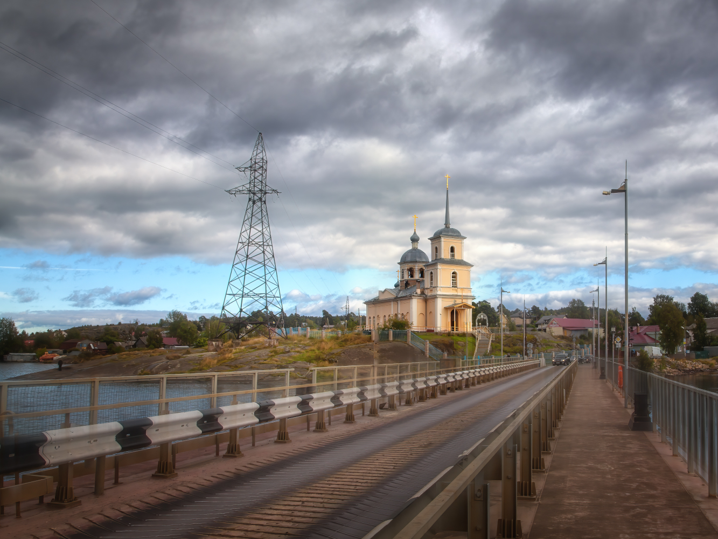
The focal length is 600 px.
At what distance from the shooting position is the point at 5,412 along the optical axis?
6737 millimetres

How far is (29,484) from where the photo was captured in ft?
22.8

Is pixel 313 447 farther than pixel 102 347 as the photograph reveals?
No

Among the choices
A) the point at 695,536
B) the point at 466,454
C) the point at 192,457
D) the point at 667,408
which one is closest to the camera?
the point at 466,454

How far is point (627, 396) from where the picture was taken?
24.8 m

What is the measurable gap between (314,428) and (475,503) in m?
12.1

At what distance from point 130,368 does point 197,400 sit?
58302 mm

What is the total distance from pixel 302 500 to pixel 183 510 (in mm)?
1489

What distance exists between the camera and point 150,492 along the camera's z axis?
8089mm

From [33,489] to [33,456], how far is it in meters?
0.67

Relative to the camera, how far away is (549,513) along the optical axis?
720 centimetres

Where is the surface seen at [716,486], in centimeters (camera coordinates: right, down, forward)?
(468, 286, 798)

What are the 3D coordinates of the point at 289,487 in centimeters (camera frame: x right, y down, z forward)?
(-99, 311, 850)

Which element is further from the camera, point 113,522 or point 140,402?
point 140,402

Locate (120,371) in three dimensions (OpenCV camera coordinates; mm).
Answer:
(-27064, 11599, 66908)

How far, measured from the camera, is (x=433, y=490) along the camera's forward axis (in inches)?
123

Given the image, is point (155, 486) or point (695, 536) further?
point (155, 486)

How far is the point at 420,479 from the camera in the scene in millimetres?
8936

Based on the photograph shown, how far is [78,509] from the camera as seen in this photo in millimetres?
7178

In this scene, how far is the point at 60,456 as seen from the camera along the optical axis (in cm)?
699

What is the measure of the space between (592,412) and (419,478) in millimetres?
13805

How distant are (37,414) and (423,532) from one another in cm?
598

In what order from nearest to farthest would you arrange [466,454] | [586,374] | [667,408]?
[466,454]
[667,408]
[586,374]
